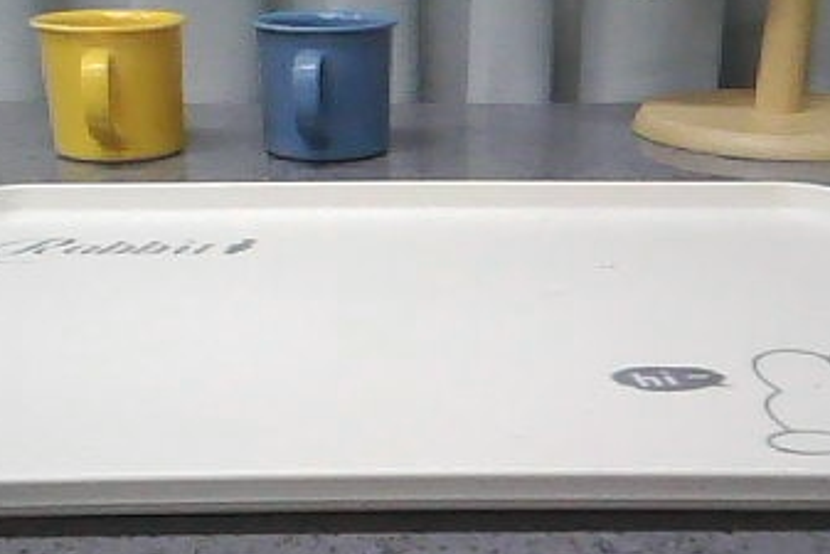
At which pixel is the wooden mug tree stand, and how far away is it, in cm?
(784, 119), 66.6 cm
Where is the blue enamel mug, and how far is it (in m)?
(328, 80), 0.597 m
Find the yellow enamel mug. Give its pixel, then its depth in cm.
(116, 77), 59.1 cm
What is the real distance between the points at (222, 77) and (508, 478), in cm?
57.2
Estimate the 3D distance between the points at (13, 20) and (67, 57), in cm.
20.3
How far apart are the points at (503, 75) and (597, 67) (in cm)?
6.6
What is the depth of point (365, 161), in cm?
62.2
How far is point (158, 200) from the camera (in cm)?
50.5
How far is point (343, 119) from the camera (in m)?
0.607
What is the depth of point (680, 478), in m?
0.267
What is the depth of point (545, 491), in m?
0.267
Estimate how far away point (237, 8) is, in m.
0.764
